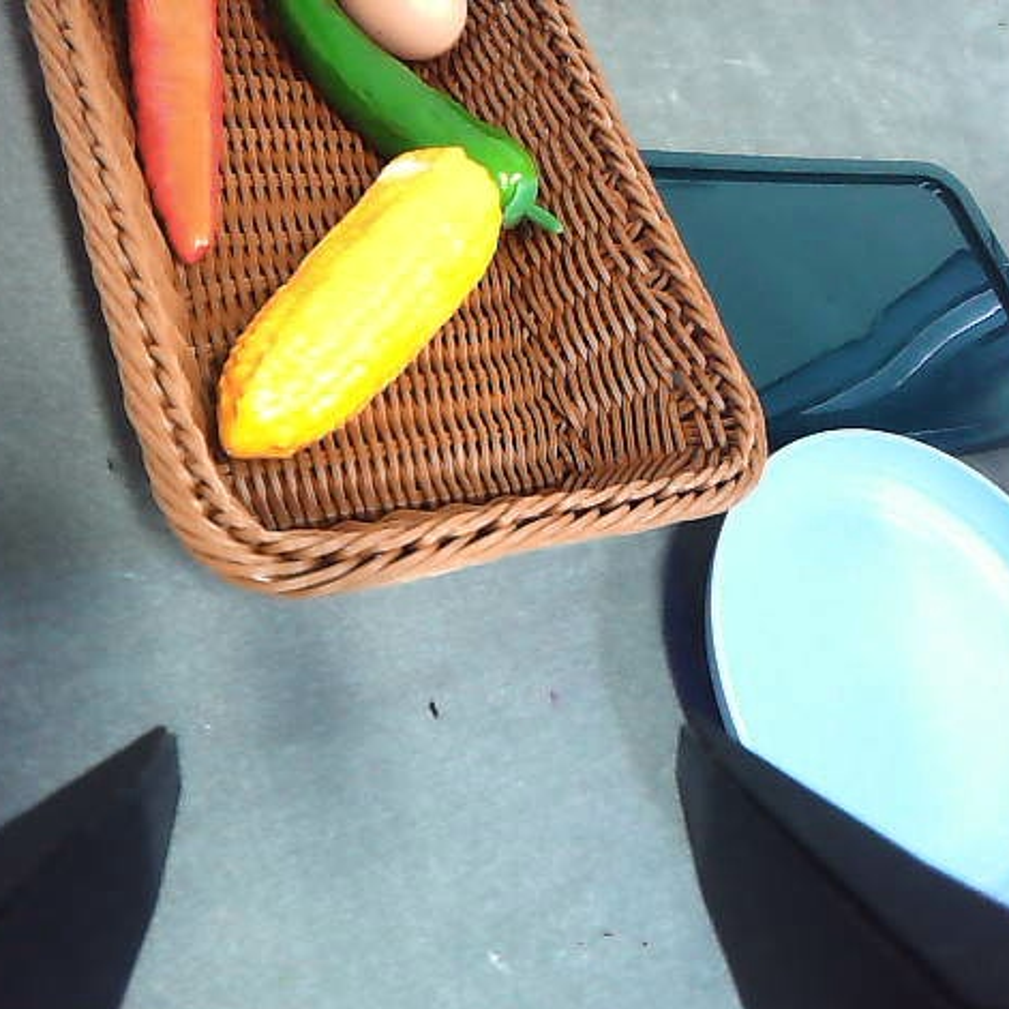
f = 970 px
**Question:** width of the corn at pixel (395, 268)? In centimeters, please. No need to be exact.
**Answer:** 4 centimeters

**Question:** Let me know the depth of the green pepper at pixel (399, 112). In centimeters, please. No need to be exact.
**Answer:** 36 centimeters

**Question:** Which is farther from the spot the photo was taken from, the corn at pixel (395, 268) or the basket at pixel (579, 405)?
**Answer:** the basket

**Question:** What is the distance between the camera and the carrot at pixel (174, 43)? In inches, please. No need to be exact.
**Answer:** 12 inches

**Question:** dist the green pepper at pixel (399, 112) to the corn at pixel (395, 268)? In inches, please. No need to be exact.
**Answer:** 4 inches

